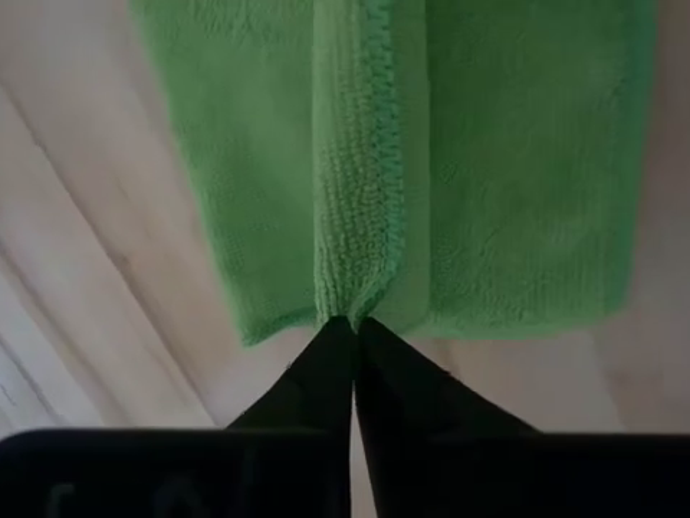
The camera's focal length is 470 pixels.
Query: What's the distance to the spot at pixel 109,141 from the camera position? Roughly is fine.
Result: roughly 19cm
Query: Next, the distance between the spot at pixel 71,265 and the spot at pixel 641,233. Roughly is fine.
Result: roughly 24cm
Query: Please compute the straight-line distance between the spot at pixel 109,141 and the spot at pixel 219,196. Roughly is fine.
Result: roughly 7cm
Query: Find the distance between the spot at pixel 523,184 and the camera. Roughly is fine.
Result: roughly 14cm
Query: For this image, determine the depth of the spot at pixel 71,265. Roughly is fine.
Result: roughly 23cm
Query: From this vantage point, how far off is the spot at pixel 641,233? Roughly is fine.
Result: roughly 14cm
